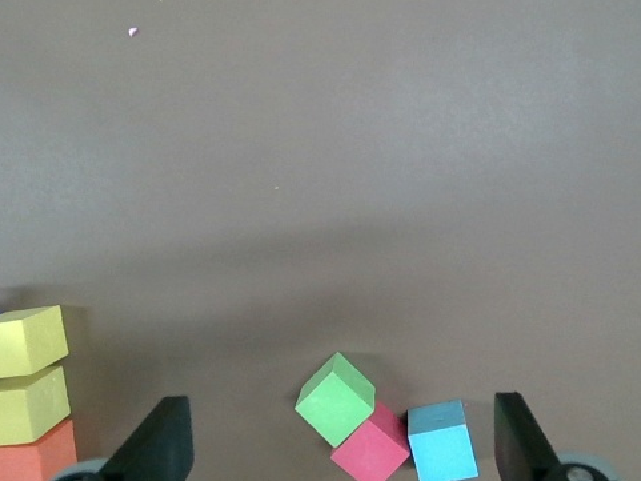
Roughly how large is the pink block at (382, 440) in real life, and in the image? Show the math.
Physical size ≈ 7.6 cm
Edges: (352, 475), (400, 420)
Size in pixels = √((400 - 352)² + (475 - 420)²) = 73 px
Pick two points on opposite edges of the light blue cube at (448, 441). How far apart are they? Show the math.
Physical size ≈ 6.1 cm
Edges: (412, 449), (469, 438)
Size in pixels = √((469 - 412)² + (449 - 438)²) = 58 px
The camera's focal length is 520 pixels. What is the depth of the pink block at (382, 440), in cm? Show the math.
Depth = focal length × physical size / size in pixels = 520 × 7.6 / 73 = 54.1 cm
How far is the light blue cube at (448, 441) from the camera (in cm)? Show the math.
Depth = focal length × physical size / size in pixels = 520 × 6.1 / 58 = 54.7 cm
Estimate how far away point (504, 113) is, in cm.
55.2
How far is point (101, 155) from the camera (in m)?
0.57
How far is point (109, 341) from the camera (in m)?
0.59
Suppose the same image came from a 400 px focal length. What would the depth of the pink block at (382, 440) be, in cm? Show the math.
Depth = focal length × physical size / size in pixels = 400 × 7.6 / 73 = 41.6 cm
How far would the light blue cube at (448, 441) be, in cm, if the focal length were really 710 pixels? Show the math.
Depth = focal length × physical size / size in pixels = 710 × 6.1 / 58 = 74.7 cm
